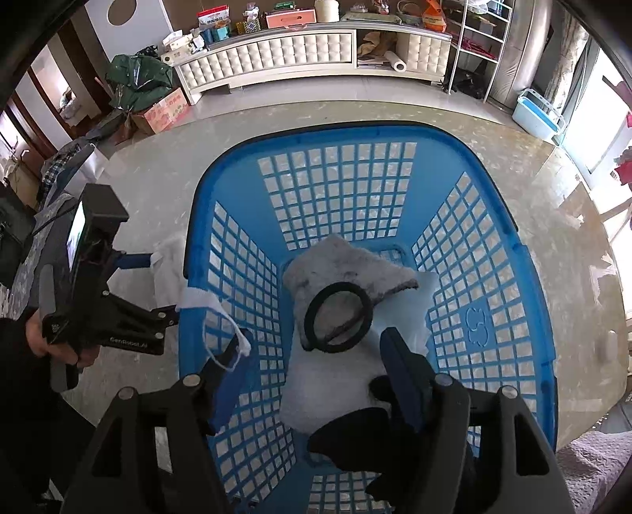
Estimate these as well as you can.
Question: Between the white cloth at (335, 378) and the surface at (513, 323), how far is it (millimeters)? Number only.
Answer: 119

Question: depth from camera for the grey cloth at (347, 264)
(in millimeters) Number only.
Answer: 179

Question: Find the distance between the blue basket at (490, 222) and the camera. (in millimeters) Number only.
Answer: 117

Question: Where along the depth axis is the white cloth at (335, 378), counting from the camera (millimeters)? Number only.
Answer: 152

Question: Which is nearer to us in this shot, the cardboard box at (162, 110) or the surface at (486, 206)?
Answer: surface at (486, 206)

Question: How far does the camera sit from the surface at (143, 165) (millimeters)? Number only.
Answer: 361

